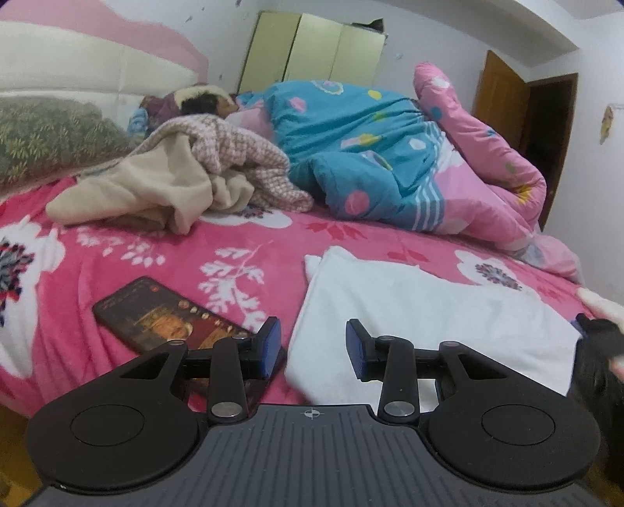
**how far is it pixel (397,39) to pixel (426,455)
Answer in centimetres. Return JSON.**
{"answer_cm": 298}

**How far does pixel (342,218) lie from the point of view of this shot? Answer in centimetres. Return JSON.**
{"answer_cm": 66}

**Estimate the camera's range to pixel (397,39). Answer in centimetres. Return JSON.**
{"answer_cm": 206}

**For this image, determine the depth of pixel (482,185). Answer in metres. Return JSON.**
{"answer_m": 0.81}

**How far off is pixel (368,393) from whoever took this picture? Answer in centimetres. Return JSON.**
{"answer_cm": 19}

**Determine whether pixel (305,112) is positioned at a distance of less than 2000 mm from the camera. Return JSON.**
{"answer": true}

